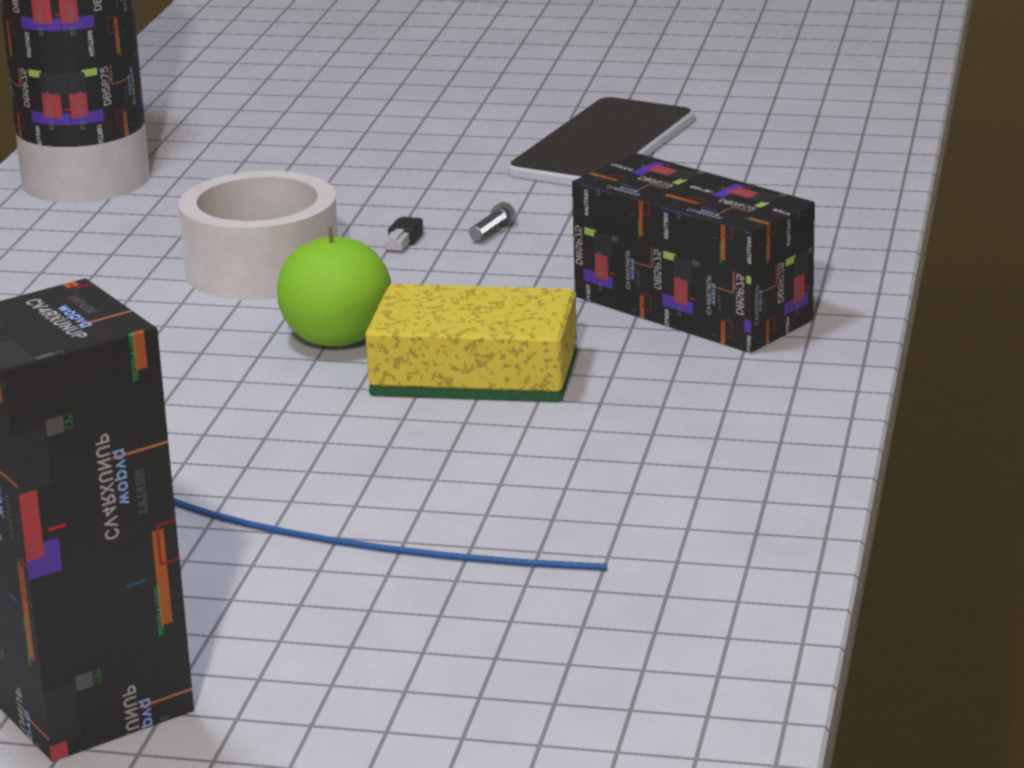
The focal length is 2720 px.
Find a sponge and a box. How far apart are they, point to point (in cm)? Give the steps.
Sponge: at (472, 343), depth ≈ 152.2 cm
Box: at (694, 251), depth ≈ 158.4 cm
Offset in the image plane ≈ 14.0 cm
Depth offset = 158.4 − 152.2 = 6.2 cm
Distance = √(offset in the image plane² + depth offset²) = √(14.0² + 6.2²) = 15.3 cm
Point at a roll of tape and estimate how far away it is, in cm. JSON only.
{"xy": [243, 243], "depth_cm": 166.3}
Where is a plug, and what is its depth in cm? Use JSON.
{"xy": [403, 233], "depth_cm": 174.6}
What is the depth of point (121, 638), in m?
1.209
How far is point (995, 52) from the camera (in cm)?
440.8
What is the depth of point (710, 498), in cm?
142.0
